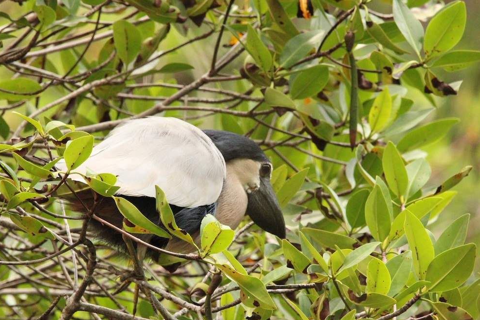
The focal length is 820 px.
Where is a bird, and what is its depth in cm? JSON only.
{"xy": [181, 179], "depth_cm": 109.3}
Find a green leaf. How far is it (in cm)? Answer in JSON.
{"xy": [418, 244], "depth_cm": 89.7}
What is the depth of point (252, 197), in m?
1.280
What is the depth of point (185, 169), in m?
1.105
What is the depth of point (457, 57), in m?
1.095
